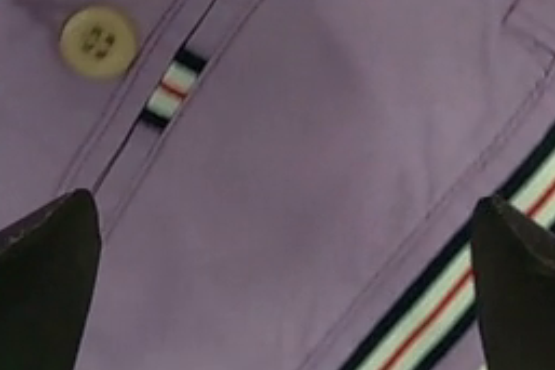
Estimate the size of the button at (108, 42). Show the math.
Actual span: about 1.6 cm
Edges: (59, 42), (137, 42)
Apparent span = 137 - 59 = 78 px
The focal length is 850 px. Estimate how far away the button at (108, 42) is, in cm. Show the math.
Depth = focal length * actual span / apparent span = 850 * 1.6 / 78 = 17.4 cm
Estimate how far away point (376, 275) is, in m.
0.224
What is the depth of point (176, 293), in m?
0.208
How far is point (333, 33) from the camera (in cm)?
19.3
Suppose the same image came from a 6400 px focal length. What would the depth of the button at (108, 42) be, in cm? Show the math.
Depth = focal length * actual span / apparent span = 6400 * 1.6 / 78 = 131.3 cm
